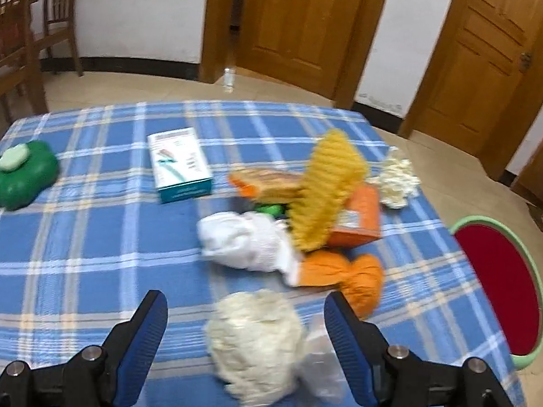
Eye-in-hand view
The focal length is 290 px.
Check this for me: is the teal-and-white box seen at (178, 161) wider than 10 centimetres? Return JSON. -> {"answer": false}
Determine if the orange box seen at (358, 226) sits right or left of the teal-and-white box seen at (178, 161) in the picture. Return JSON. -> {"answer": "right"}
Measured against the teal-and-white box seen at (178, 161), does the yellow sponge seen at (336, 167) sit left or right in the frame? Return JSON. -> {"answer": "right"}
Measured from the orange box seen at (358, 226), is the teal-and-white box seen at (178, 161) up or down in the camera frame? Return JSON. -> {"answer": "up"}
